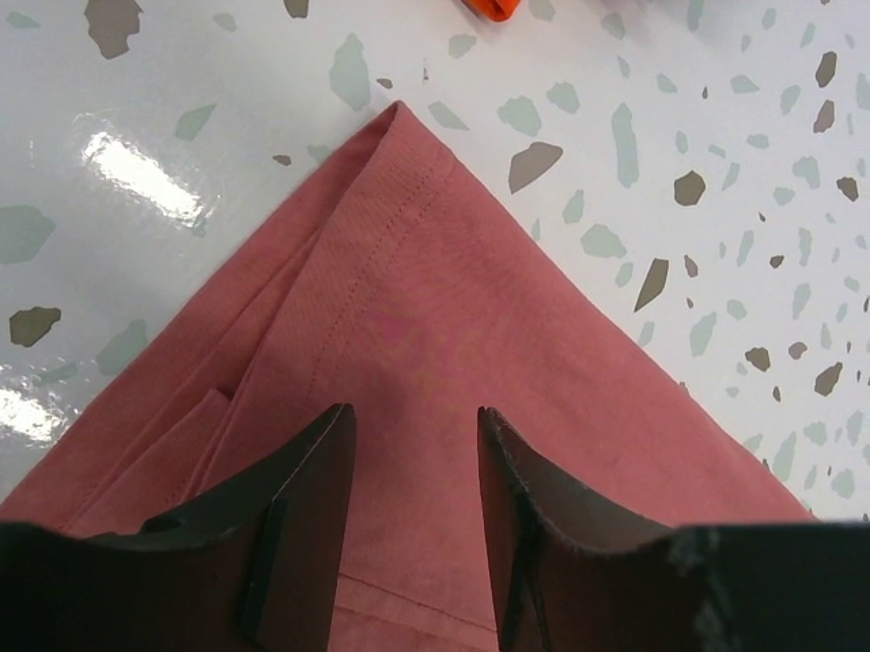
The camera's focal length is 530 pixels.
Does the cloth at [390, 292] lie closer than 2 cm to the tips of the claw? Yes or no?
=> No
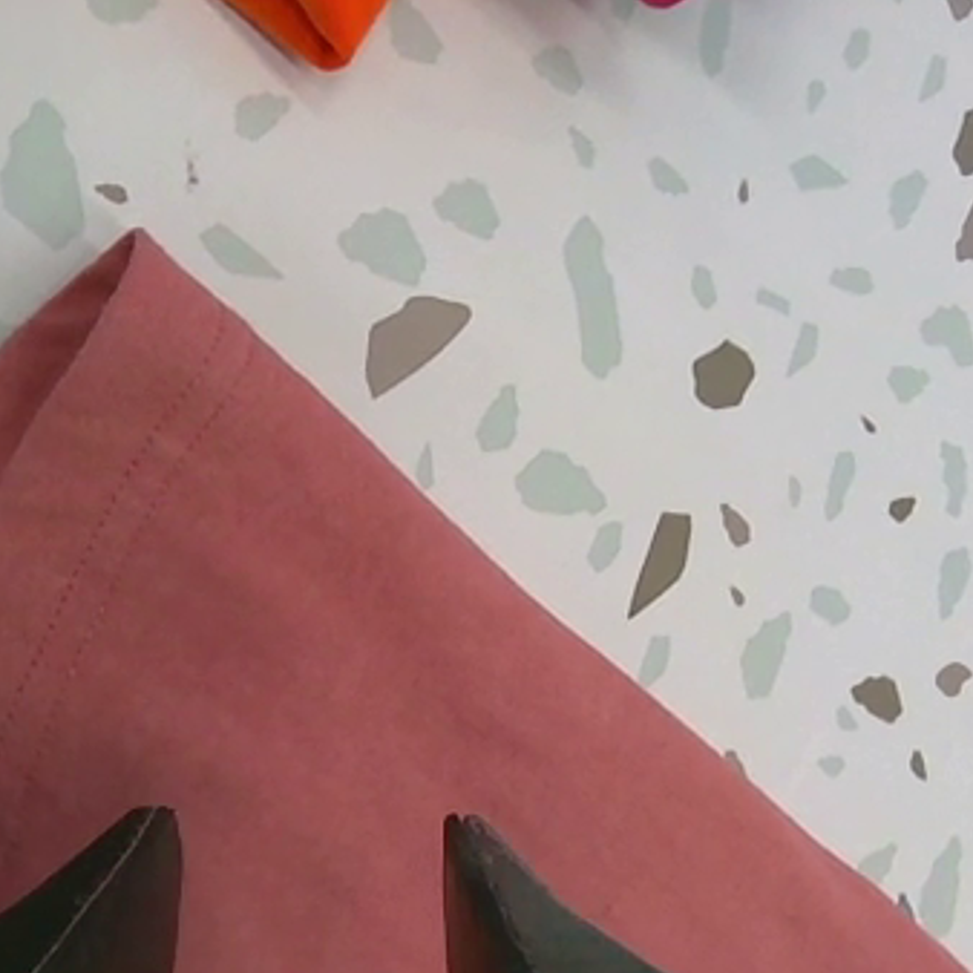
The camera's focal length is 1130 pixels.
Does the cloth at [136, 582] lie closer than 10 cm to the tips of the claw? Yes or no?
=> Yes
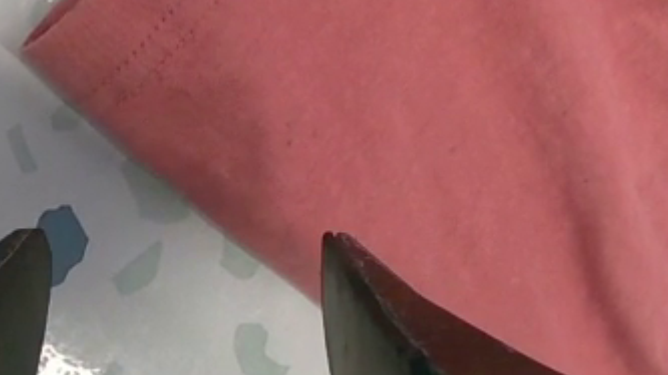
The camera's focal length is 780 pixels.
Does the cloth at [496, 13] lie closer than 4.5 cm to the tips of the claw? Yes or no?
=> No
